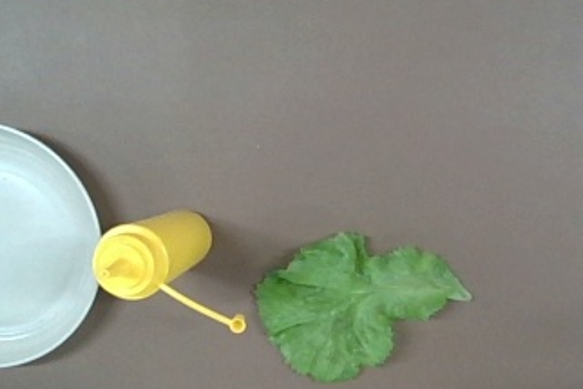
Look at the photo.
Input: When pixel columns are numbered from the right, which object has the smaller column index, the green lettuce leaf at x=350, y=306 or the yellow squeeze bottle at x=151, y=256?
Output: the green lettuce leaf
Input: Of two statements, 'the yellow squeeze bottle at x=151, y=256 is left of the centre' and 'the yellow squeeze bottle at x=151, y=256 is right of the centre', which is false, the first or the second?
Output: the second
